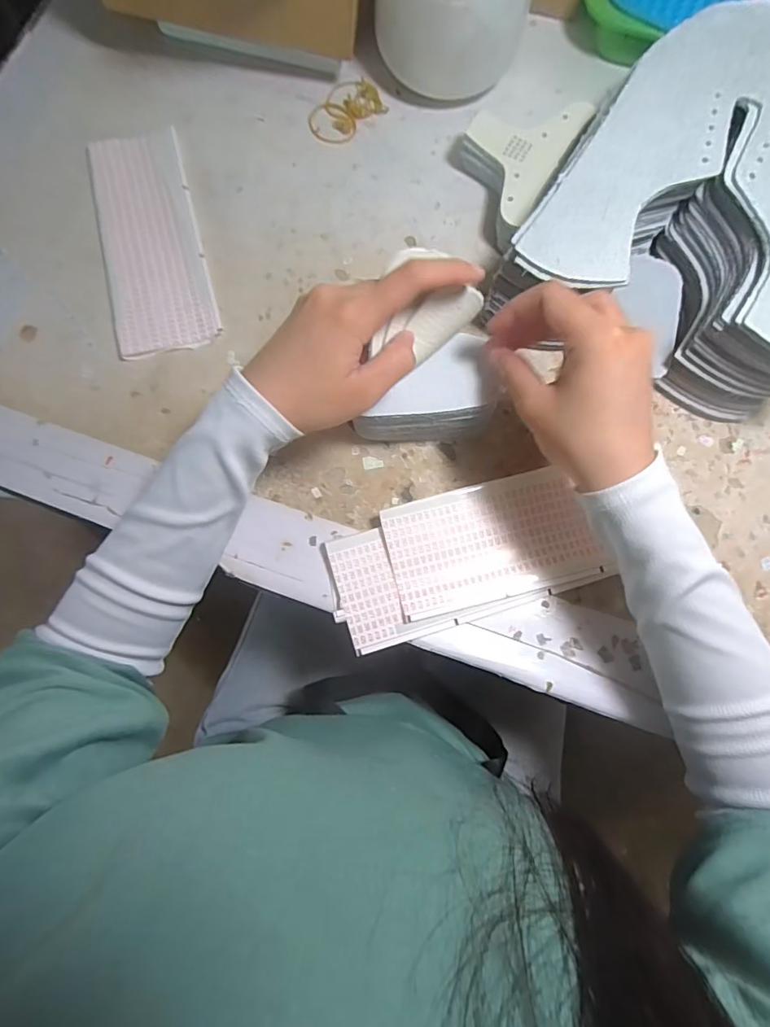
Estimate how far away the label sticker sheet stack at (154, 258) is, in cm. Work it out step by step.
Endpoints: (136, 136), (172, 350)
Physical span ≈ 17.6 cm
Span in pixels = sqrt((172 - 136)^2 + (350 - 136)^2) = 217 px
Focal length ≈ 510 px
Depth = focal length * physical span / span in pixels = 510 * 17.6 / 217 = 41.4 cm
